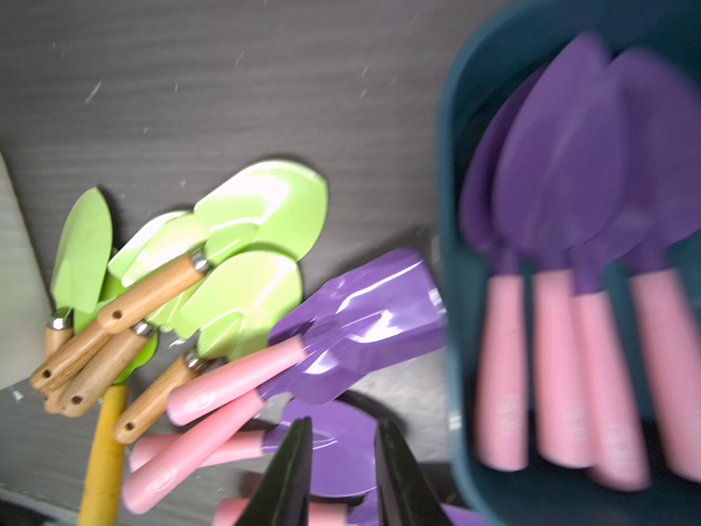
Judging from the image, how far is pixel x=174, y=85 from the dark-blue box at x=445, y=205 in centimetres?
Answer: around 23.4 centimeters
Is the dark-blue box at x=445, y=205 in front of pixel x=290, y=451, as seen from the camera?
Answer: no
Camera distance of pixel x=562, y=406 in centimetres?
Answer: around 15.0 centimeters
Say the depth of pixel x=660, y=62. (Unit: centimetres)
Answer: around 14.7 centimeters
Where along the depth axis is pixel x=302, y=323, counting from the camera in centimetres?
Answer: around 21.4 centimeters
